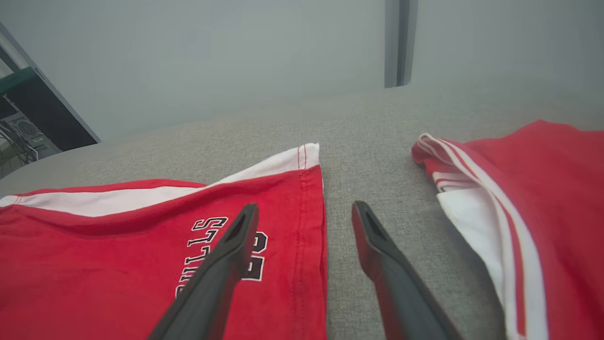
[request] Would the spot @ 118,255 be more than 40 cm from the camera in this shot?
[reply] Nope.
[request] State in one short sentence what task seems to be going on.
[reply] The gripper seems to be handling or folding clothing on a flat surface.
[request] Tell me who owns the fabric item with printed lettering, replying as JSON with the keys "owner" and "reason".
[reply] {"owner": null, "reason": "The photo doesn't show who owns it, so I can't tell."}
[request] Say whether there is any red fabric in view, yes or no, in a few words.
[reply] Yes, red fabric is visible.
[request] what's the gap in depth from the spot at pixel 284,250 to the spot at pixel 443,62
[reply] 40.4 cm.
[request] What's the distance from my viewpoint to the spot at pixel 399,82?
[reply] 59.7 cm.
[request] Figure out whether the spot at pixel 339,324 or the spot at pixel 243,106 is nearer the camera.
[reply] The spot at pixel 339,324.
